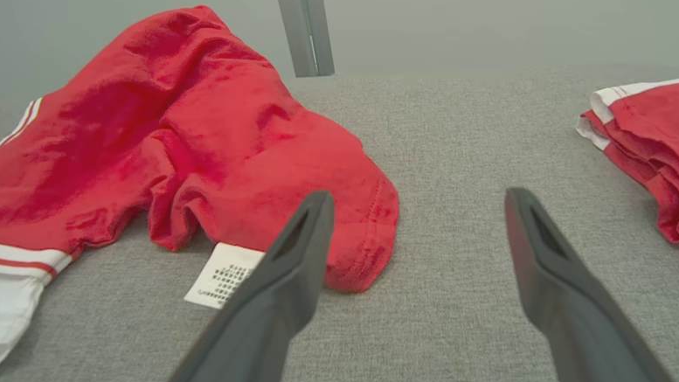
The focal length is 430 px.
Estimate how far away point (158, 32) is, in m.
0.34
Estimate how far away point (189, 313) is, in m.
0.21
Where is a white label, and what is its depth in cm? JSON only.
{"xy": [231, 264], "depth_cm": 20.1}
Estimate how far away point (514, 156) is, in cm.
30.4
